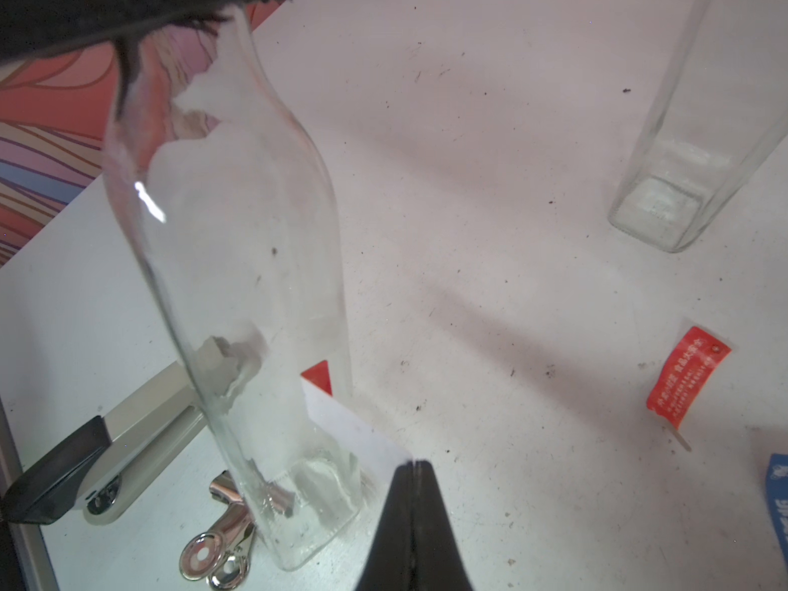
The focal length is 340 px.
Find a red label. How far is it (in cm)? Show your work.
Position in the image: (700, 351)
Endpoints: (658, 414), (712, 336)
Span in pixels = sqrt((712 - 658)^2 + (414 - 336)^2) = 95 px
True span: about 5.4 cm
Distance = focal length * true span / span in pixels = 340 * 5.4 / 95 = 19.3 cm
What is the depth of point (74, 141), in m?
0.44
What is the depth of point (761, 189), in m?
0.23
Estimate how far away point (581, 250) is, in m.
0.25
